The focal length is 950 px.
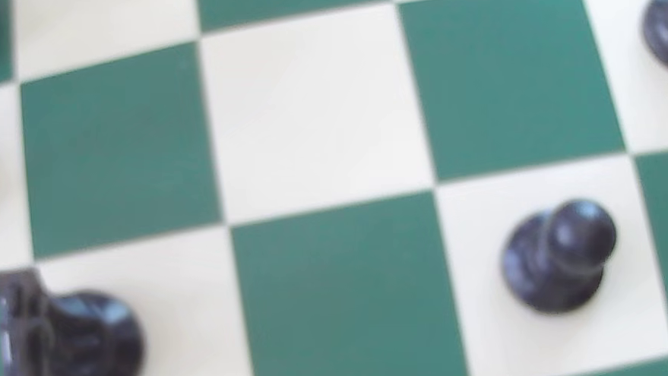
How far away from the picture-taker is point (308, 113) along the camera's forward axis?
0.568 feet

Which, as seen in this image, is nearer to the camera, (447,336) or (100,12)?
(447,336)

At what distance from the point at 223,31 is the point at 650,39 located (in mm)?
83

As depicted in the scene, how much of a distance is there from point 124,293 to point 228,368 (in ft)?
0.077

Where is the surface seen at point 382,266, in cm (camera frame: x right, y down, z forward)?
(0.9, 1.4, 16.5)

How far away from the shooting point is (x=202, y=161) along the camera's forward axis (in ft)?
0.564

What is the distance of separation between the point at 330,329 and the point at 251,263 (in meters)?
0.018

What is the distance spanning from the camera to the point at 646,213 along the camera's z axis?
165mm

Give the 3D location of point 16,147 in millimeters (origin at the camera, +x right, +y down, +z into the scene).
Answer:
(-62, -9, 175)

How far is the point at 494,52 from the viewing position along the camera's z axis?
0.573ft

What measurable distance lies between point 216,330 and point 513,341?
5.2 cm

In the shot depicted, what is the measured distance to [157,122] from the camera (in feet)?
0.572

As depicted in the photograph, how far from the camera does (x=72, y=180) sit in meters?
0.172

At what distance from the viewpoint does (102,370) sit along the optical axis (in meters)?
0.152

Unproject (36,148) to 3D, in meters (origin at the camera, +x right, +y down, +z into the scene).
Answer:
(-0.057, -0.009, 0.175)

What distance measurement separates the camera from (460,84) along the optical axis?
17.3 centimetres

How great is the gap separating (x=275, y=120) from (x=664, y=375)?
0.279 ft

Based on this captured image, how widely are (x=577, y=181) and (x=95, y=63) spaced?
95 mm

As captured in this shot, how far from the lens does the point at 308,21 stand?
0.178 metres
